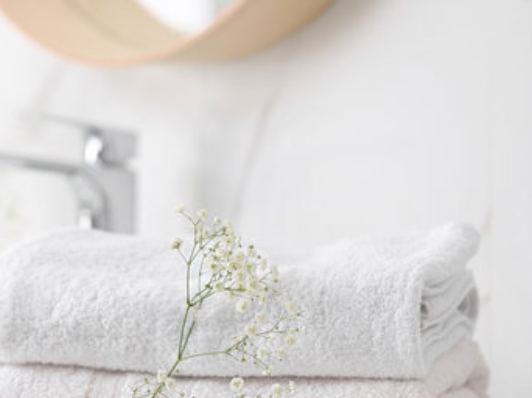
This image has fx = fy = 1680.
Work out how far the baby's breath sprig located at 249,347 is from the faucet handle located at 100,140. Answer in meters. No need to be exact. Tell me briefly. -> Looks like 0.5 meters.
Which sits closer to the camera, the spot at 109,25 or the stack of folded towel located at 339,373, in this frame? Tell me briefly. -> Going with the stack of folded towel located at 339,373.
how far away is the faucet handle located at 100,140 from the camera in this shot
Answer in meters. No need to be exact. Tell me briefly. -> Estimated at 1.4 meters.
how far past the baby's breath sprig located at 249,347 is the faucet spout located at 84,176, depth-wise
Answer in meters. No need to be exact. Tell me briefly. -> 0.5 meters more distance.
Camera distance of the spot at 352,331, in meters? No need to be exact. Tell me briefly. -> That's 0.9 meters.
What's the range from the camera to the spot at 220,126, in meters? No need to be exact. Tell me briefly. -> Roughly 1.4 meters.
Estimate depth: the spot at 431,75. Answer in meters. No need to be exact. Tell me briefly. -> Approximately 1.3 meters.
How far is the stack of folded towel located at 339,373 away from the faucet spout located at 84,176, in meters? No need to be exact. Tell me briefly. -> Around 0.5 meters, point to point.
